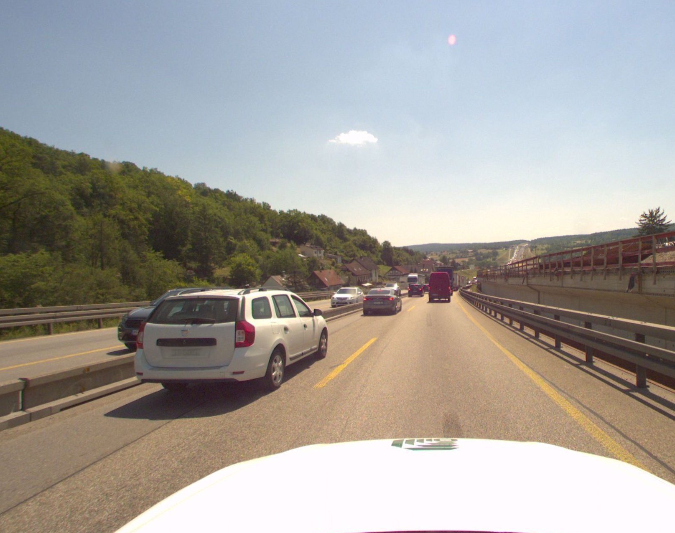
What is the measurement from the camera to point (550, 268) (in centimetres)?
2662

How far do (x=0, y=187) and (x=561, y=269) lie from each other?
238 ft

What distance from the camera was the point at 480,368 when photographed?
22.9 ft

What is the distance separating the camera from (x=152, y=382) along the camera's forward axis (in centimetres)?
515

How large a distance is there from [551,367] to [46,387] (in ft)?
24.4

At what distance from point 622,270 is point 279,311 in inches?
657

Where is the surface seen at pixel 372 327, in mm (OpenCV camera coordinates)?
(1431, 2248, 15131)

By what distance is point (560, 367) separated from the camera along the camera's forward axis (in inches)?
264

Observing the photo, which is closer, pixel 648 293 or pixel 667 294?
pixel 667 294

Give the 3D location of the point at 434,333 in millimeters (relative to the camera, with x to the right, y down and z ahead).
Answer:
(3169, 2113, 12547)

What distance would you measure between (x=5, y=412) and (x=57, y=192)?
70226 mm

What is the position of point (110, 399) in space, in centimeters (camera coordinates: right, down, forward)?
(-304, 184, 631)

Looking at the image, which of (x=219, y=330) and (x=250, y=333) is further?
(x=250, y=333)

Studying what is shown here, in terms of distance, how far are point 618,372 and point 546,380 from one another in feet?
5.42

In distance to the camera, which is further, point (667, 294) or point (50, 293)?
point (50, 293)

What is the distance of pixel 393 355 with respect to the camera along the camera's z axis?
28.9 feet

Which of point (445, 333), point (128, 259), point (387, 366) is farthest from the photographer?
point (128, 259)

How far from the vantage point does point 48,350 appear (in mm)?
11597

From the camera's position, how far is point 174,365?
521 centimetres

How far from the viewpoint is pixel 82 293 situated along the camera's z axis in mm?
59385

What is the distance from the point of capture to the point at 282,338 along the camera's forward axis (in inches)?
260

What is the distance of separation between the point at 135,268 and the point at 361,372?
69419mm

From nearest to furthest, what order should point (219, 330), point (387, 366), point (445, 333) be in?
point (219, 330), point (387, 366), point (445, 333)
